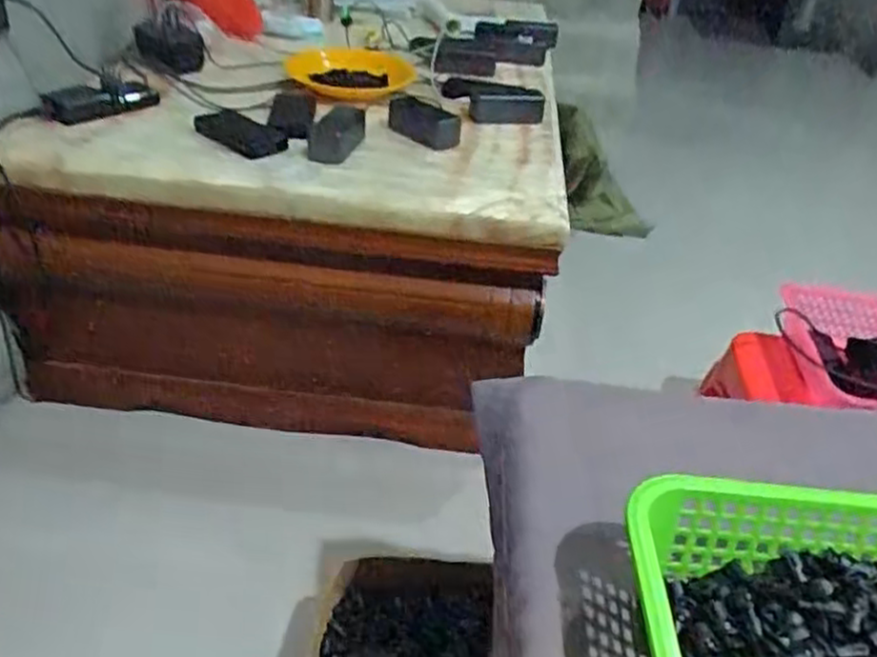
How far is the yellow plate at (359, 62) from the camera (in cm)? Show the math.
Endpoints: (284, 69), (417, 75)
Real span: about 24.4 cm
Span in the image = sqrt((417 - 284)^2 + (75 - 69)^2) = 133 px
Focal length: about 740 px
Depth = focal length * real span / span in the image = 740 * 24.4 / 133 = 135.8 cm
